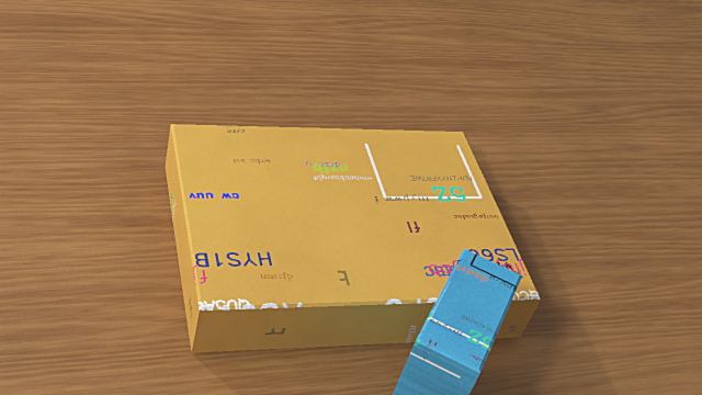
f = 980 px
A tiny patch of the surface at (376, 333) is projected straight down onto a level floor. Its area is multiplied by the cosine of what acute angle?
90 degrees.
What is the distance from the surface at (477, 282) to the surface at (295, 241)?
7 centimetres.
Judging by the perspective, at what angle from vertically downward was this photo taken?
49 degrees.
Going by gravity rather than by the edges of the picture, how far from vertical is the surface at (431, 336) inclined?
90 degrees.
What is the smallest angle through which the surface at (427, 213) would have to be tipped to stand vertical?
90 degrees.
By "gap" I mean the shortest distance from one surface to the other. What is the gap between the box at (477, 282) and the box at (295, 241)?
1 centimetre.
